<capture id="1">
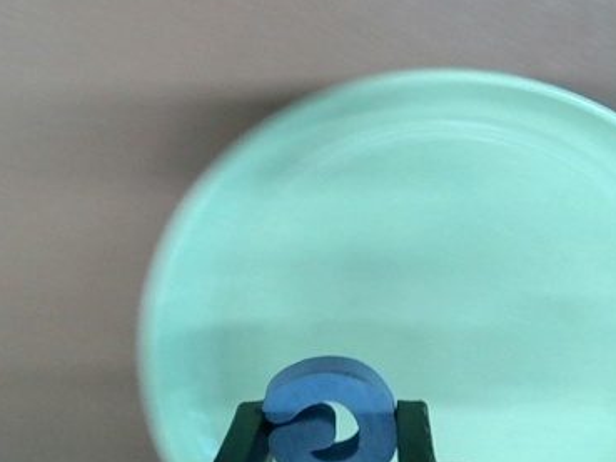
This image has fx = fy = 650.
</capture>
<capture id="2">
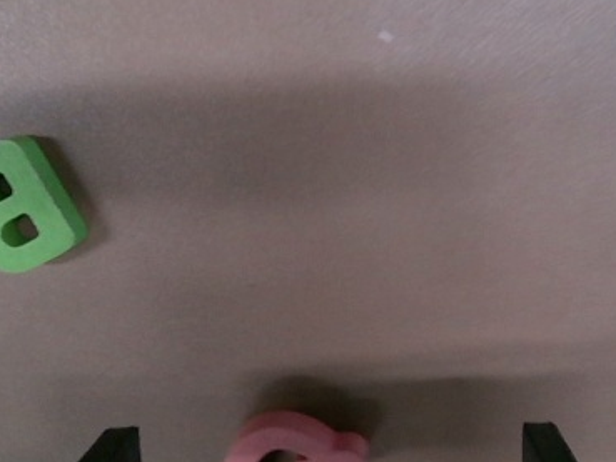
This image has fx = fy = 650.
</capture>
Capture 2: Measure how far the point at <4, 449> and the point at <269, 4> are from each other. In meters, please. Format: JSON {"answer_m": 0.146}
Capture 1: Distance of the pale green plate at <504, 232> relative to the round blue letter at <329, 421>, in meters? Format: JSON {"answer_m": 0.092}
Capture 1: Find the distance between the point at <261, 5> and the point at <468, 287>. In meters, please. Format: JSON {"answer_m": 0.116}
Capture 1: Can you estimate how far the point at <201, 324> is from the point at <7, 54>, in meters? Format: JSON {"answer_m": 0.115}
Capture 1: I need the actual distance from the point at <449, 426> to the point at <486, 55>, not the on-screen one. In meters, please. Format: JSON {"answer_m": 0.129}
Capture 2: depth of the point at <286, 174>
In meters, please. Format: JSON {"answer_m": 0.163}
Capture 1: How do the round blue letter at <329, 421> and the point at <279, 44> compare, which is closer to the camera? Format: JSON {"answer": "round blue letter at <329, 421>"}
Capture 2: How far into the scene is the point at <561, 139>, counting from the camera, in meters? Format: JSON {"answer_m": 0.151}
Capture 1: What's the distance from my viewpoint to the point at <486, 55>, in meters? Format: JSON {"answer_m": 0.198}
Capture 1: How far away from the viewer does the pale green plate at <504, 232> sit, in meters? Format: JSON {"answer_m": 0.208}
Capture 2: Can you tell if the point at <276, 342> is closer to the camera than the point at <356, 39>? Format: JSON {"answer": false}
